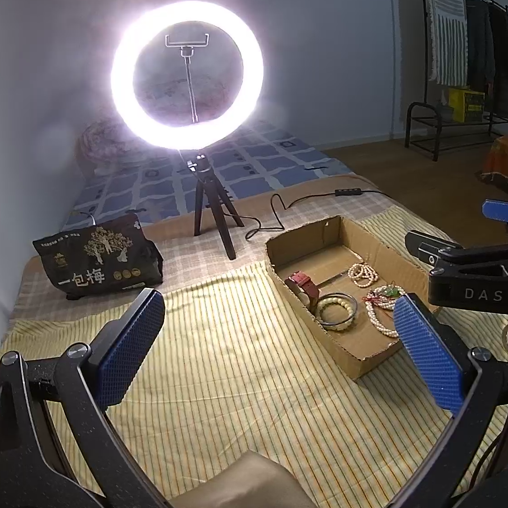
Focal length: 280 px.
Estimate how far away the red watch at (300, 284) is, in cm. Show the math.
True size: about 5.4 cm
Endpoints: (291, 274), (317, 302)
Size in pixels = sqrt((317 - 291)^2 + (302 - 274)^2) = 38 px
Depth = focal length * true size / size in pixels = 280 * 5.4 / 38 = 39.8 cm
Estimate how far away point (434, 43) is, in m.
1.46
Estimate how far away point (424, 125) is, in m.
2.23
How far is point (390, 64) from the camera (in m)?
1.88
